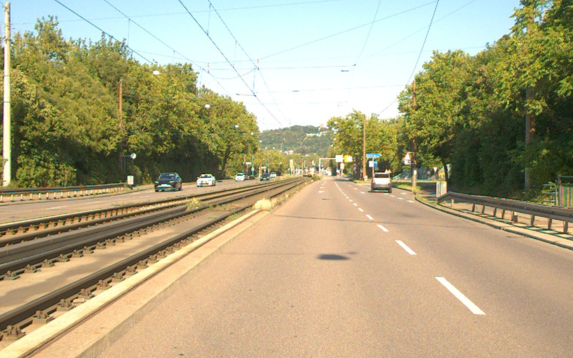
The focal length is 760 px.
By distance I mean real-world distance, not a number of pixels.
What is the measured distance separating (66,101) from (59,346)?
67417mm

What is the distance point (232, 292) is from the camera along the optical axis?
940 cm

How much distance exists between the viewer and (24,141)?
54.7 m

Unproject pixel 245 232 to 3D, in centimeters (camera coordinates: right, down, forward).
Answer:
(-93, 117, 1742)

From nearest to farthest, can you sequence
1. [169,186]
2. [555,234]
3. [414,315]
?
[414,315], [555,234], [169,186]

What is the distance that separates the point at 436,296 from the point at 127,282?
148 inches

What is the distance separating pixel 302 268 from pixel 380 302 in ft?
10.8

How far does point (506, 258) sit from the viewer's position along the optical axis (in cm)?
1370

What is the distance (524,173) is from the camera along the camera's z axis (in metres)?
38.4

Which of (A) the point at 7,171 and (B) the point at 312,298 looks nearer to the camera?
(B) the point at 312,298

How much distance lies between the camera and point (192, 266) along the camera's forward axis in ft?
35.4

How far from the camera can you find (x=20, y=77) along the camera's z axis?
59.0 meters

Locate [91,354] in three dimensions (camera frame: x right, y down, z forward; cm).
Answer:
(-147, 127, 594)

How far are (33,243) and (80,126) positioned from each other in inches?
2173

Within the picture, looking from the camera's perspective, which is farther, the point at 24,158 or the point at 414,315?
the point at 24,158

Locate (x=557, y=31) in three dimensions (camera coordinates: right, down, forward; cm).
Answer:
(1094, -569, 2998)

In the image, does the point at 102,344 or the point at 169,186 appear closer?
the point at 102,344

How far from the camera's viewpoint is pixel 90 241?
14480 millimetres

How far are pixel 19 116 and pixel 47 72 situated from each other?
2293 centimetres

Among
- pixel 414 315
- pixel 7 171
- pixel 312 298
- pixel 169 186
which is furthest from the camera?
pixel 169 186

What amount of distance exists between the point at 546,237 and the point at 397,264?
6.69 metres

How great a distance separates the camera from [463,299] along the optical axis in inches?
353

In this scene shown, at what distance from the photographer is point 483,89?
52849mm
